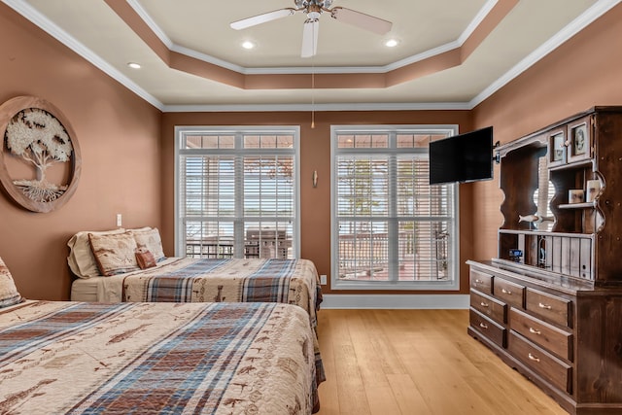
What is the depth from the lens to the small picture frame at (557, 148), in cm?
266.3
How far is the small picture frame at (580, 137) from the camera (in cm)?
236.3
